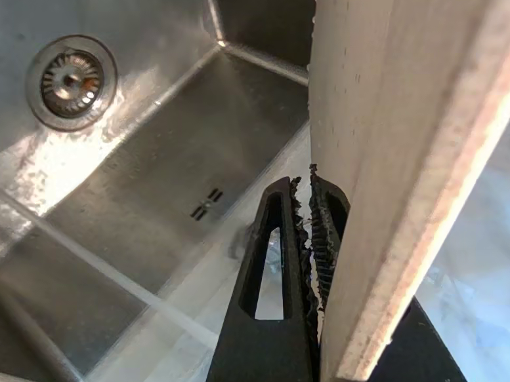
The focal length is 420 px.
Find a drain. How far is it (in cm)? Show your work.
Location: (71, 75)
Opposite edges: (37, 117), (105, 49)
Size in pixels = sqrt((105 - 37)**2 + (117 - 49)**2) = 96 px
Physical size ~ 11.5 cm
Distance from the camera = focal length * physical size / size in pixels = 420 * 11.5 / 96 = 50.3 cm
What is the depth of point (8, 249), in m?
0.523
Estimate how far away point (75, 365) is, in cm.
45.7
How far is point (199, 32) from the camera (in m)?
0.615
